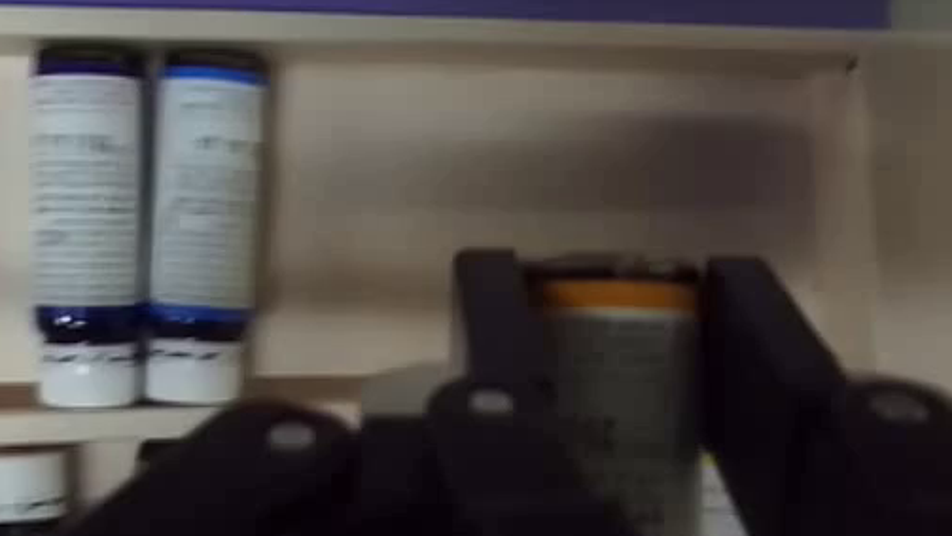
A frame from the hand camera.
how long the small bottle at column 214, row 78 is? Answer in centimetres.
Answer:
7.9 cm
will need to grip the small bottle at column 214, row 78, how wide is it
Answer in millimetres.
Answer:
23 mm
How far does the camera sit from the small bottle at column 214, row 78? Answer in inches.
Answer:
12.2 in
